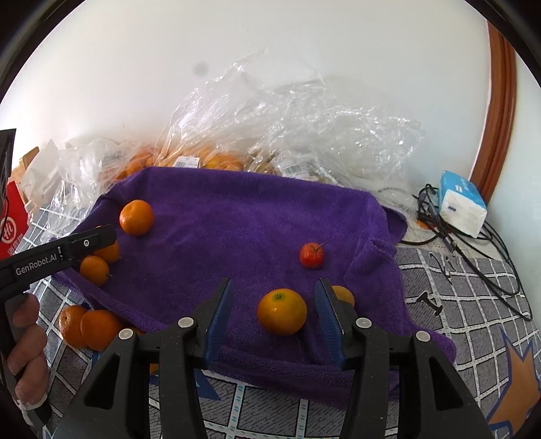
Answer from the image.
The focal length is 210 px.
Q: how wide the small red fruit is, in inches? No need to be exact.
A: 1
Q: I'd like the distance from the camera to the purple towel. Give it in inches. No need to be exact.
A: 9
Q: Quick one: is the orange under 2.7 inches wide? Reply YES or NO.
A: YES
